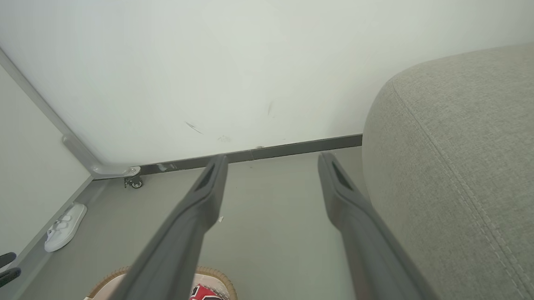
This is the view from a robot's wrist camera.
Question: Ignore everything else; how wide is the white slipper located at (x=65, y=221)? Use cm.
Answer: 7.4 cm

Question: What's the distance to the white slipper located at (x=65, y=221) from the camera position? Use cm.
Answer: 74.1 cm

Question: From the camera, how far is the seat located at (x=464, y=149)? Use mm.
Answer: 209 mm

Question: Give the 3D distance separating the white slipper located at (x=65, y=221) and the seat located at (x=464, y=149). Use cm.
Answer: 101.7 cm

